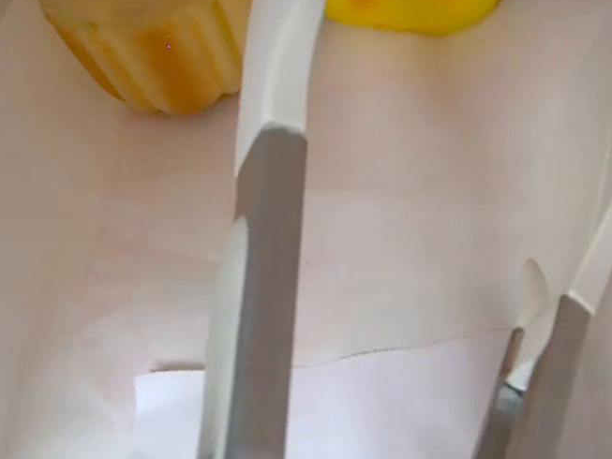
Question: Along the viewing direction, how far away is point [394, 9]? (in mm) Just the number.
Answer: 217

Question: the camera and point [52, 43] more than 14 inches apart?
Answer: no

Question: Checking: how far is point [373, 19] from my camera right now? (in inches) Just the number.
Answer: 8.7

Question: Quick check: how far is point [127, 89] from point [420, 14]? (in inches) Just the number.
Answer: 4.0

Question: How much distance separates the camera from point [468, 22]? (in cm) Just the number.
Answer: 21.1

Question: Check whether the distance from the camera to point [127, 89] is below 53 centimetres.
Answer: yes

